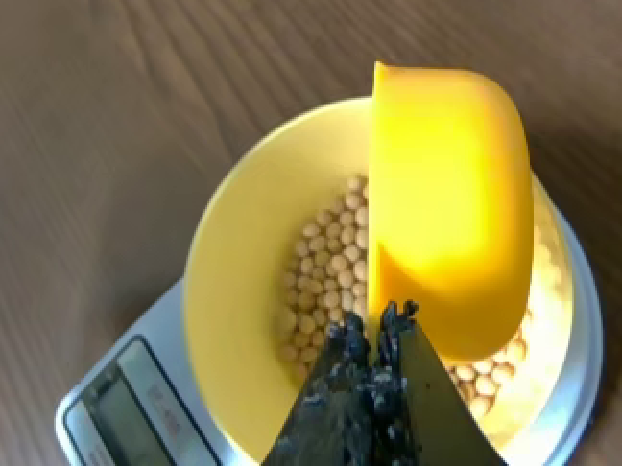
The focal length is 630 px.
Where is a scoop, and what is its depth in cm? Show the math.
Pixel: (448, 142)
Edges: (368, 212), (530, 214)
Apparent size = √((530 − 368)² + (214 − 212)²) = 162 px
Real size ≈ 3.0 cm
Distance = focal length × real size ÷ apparent size = 630 × 3.0 ÷ 162 = 11.7 cm
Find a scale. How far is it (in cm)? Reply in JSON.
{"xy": [150, 451], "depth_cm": 25.5}
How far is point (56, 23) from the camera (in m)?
0.387
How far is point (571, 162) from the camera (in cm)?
26.4
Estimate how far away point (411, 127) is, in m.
0.118
